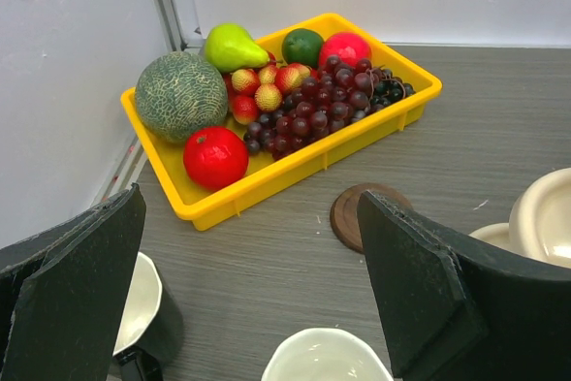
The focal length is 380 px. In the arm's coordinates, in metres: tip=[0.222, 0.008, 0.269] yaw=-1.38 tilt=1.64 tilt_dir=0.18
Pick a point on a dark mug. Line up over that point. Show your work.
Dark mug: at (149, 339)
Going straight down, the gripper lands at: (282, 375)
Gap right in the picture: about -0.096 m
Gap up in the picture: about 0.005 m
Picture right, in the arm's axes = (cos(yaw), sin(yaw)) = (cos(-1.38), sin(-1.38)) = (0.190, -0.982)
Picture up, in the arm's axes = (-sin(yaw), cos(yaw)) = (0.982, 0.190)
Move = gap right * picture right + gap up * picture up = -0.096 * (0.190, -0.982) + 0.005 * (0.982, 0.190) = (-0.013, 0.095) m
Target = tip + move = (0.222, 0.008) + (-0.013, 0.095) = (0.209, 0.103) m
Distance to move = sqrt((-0.013)^2 + 0.095^2) = 0.096 m
Lined up before moving (within 0.02 m)? 0.096 >= 0.02, so no
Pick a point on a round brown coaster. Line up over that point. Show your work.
Round brown coaster: at (343, 211)
Going straight down, the gripper lands at: (282, 375)
Gap right in the picture: about 0.076 m
Gap up in the picture: about 0.157 m
Picture right, in the arm's axes = (cos(yaw), sin(yaw)) = (cos(-1.38), sin(-1.38)) = (0.190, -0.982)
Picture up, in the arm's axes = (-sin(yaw), cos(yaw)) = (0.982, 0.190)
Move = gap right * picture right + gap up * picture up = 0.076 * (0.190, -0.982) + 0.157 * (0.982, 0.190) = (0.169, -0.045) m
Target = tip + move = (0.222, 0.008) + (0.169, -0.045) = (0.391, -0.037) m
Distance to move = sqrt(0.169^2 + (-0.045)^2) = 0.175 m
Lined up before moving (within 0.02 m)? 0.175 >= 0.02, so no
